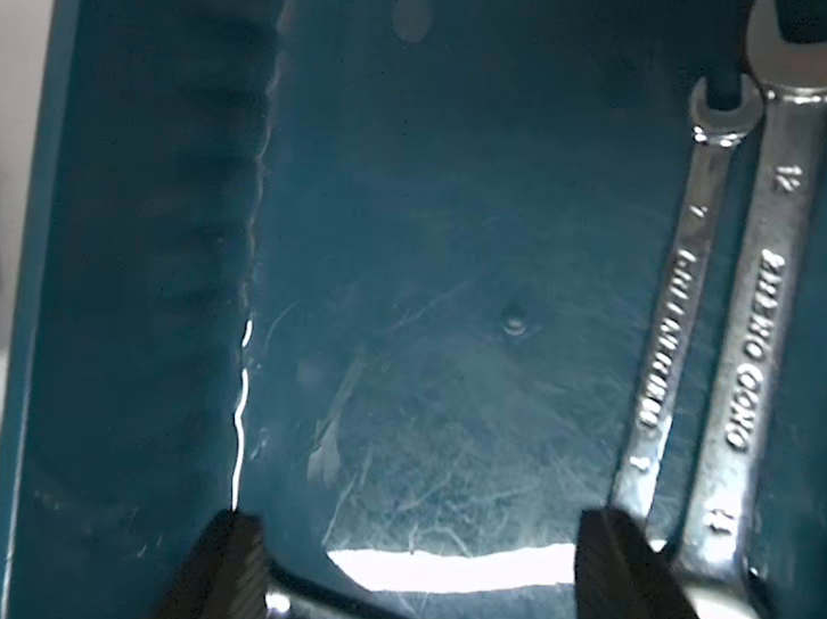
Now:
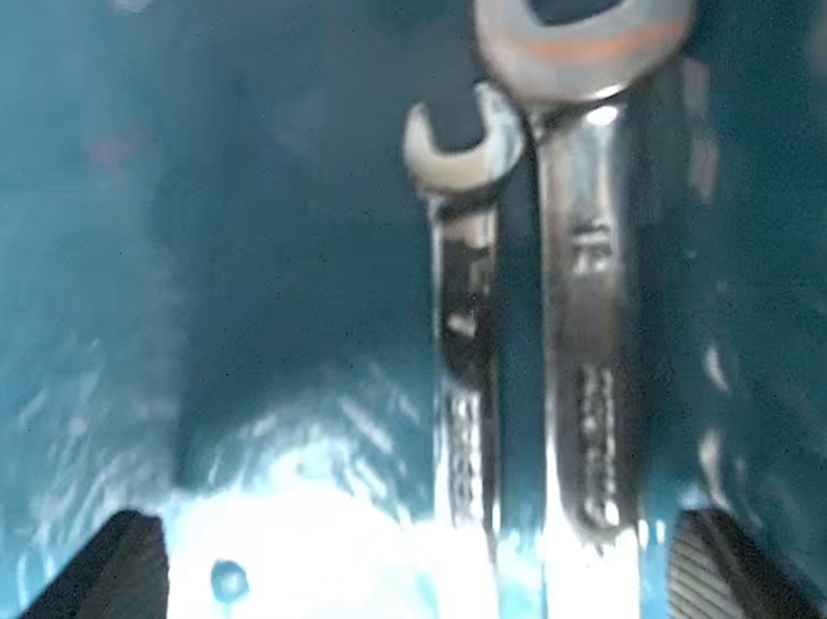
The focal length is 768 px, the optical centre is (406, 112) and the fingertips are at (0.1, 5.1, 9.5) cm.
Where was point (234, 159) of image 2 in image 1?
[591, 91]
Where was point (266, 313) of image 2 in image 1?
[583, 173]
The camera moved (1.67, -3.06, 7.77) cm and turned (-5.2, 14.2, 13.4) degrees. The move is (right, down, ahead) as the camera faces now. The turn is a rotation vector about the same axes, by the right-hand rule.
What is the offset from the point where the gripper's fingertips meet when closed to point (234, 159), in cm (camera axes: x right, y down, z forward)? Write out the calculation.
In image 1: (591, 91)
Lens distortion: small
With the camera's turn undone = (591, 91) rotated by (5.2, -14.2, -13.4) degrees = (382, 3)
Disparity in y = 3 − 159 = -156 px
Pixels from centre = 3 − 112 = -109 px
Depth = (focal length × move down − pixels from centre × move ahead) ÷ disparity = (768 × (-3.06) − (-109) × 7.77) ÷ (-156) = (-2350.08 − (-846.93)) ÷ (-156) = -1503.15 ÷ (-156) = 9.6 cm
Right of the camera = (x − centre x) × depth ÷ focal length = (234 − 406) × 9.6 ÷ 768 = -2.1 cm
Down from the camera = (y − centre y) × depth ÷ focal length = (159 − 112) × 9.6 ÷ 768 = 0.6 cm
Offset = (right, down, depth) − fingertips = (-2.1, 0.6, 9.6) − (0.1, 5.1, 9.5) = (-2.2, -4.5, 0.1) cm
Between the fingers? no
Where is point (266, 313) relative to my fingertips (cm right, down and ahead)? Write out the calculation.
In image 1: (583, 173)
Lens distortion: small
With the camera's turn undone = (583, 173) rotated by (5.2, -14.2, -13.4) degrees = (392, 83)
Disparity in y = 83 − 313 = -230 px
Pixels from centre = 83 − 112 = -29 px
Depth = (focal length × move down − pixels from centre × move ahead) ÷ disparity = (768 × (-3.06) − (-29) × 7.77) ÷ (-230) = (-2350.08 − (-225.33)) ÷ (-230) = -2124.75 ÷ (-230) = 9.2 cm
Right of the camera = (x − centre x) × depth ÷ focal length = (266 − 406) × 9.2 ÷ 768 = -1.7 cm
Down from the camera = (y − centre y) × depth ÷ focal length = (313 − 112) × 9.2 ÷ 768 = 2.4 cm
Offset = (right, down, depth) − fingertips = (-1.7, 2.4, 9.2) − (0.1, 5.1, 9.5) = (-1.8, -2.7, -0.3) cm
Between the fingers? no
